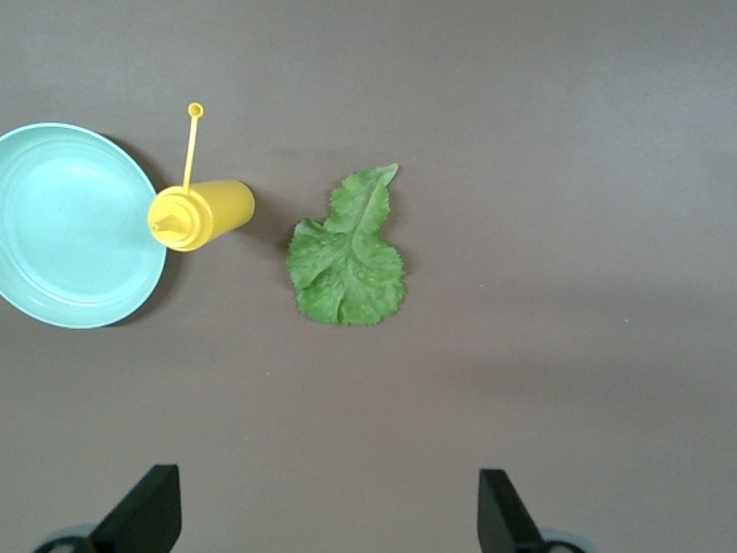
How far does the point at column 630, row 79 lie from the point of view of this shot? ~47.7 cm
Please tell me the depth of the point at column 678, row 289 as seen from the camera. ~51.8 cm
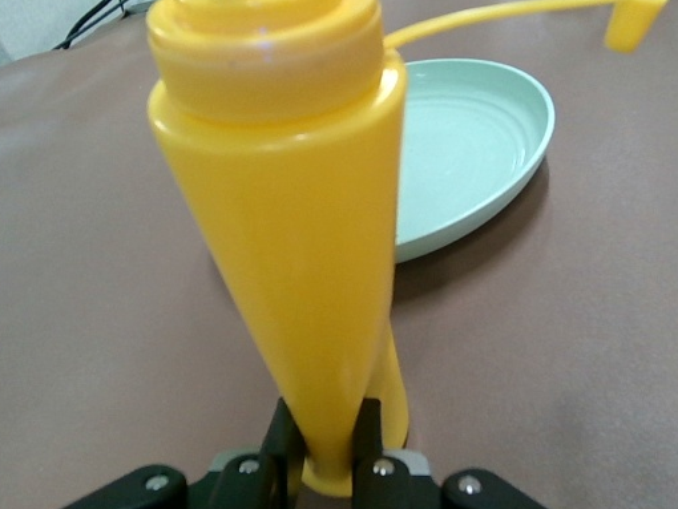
How far does the point at column 423, row 409 lie from the point of view of this shot? ~18.5 cm
Please tell me the depth of the point at column 517, row 281 as seen from the camera. ~21.5 cm
